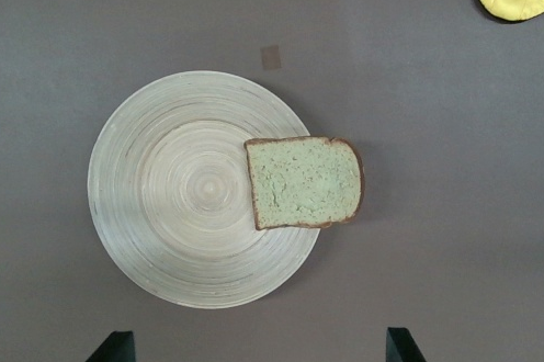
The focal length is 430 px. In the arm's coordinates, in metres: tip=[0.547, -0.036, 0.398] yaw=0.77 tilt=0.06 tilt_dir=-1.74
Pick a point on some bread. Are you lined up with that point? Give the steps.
Bread: at (306, 180)
Spot straight below the gripper: (296, 190)
Error right in the picture ~ 0.013 m
Error up in the picture ~ 0.013 m
Picture right, in the arm's axes = (cos(yaw), sin(yaw)) = (cos(0.77), sin(0.77)) = (0.718, 0.696)
Picture up, in the arm's axes = (-sin(yaw), cos(yaw)) = (-0.696, 0.718)
Move = error right * picture right + error up * picture up = 0.013 * (0.718, 0.696) + 0.013 * (-0.696, 0.718) = (0.000, 0.018) m
Target = tip + move = (0.547, -0.036) + (0.000, 0.018) = (0.547, -0.018) m
Length of the move = sqrt(0.000**2 + 0.018**2) = 0.018 m
Lined up (within 0.02 m)? 0.018 < 0.02, so yes
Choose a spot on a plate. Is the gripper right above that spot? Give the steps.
Plate: at (170, 193)
Spot straight below the gripper: (296, 190)
Error right in the picture ~ -0.170 m
Error up in the picture ~ -0.009 m
Picture right, in the arm's axes = (cos(yaw), sin(yaw)) = (cos(0.77), sin(0.77)) = (0.718, 0.696)
Picture up, in the arm's axes = (-sin(yaw), cos(yaw)) = (-0.696, 0.718)
Move = error right * picture right + error up * picture up = -0.170 * (0.718, 0.696) + (-0.009) * (-0.696, 0.718) = (-0.116, -0.125) m
Target = tip + move = (0.547, -0.036) + (-0.116, -0.125) = (0.431, -0.161) m
Length of the move = sqrt((-0.116)**2 + (-0.125)**2) = 0.171 m
Lined up (within 0.02 m)? 0.171 >= 0.02, so no
